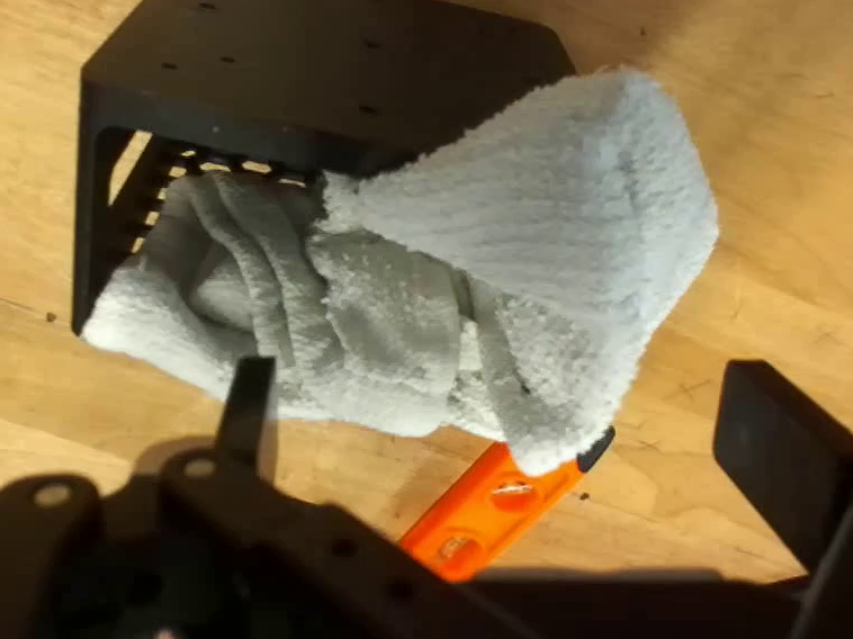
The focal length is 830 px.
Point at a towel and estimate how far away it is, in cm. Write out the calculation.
Pixel: (397, 303)
Edge pixels: (170, 375), (718, 233)
Size in the image = sqrt((718 - 170)^2 + (375 - 233)^2) = 566 px
True size: about 14.1 cm
Depth = focal length * true size / size in the image = 830 * 14.1 / 566 = 20.7 cm
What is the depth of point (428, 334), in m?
0.22
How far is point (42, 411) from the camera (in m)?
0.43
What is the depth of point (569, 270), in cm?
17.4
